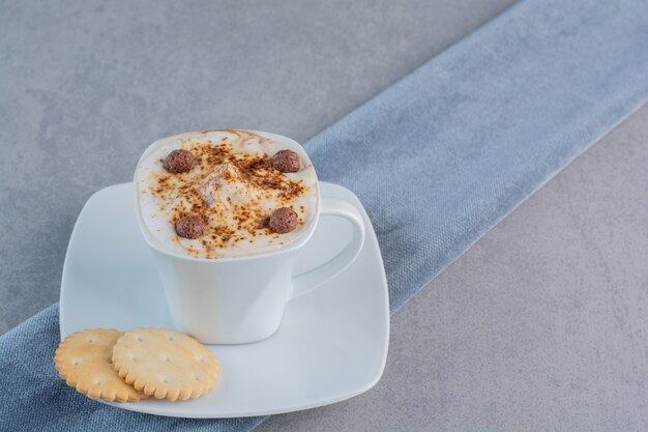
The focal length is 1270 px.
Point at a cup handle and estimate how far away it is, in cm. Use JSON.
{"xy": [342, 256], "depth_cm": 58.4}
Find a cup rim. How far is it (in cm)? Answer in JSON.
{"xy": [241, 257], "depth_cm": 53.2}
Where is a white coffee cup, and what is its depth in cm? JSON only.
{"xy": [246, 278], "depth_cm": 54.5}
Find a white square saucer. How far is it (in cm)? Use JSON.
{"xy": [256, 372], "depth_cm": 56.7}
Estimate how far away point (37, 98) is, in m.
0.758
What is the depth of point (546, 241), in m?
0.686
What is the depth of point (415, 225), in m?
0.670
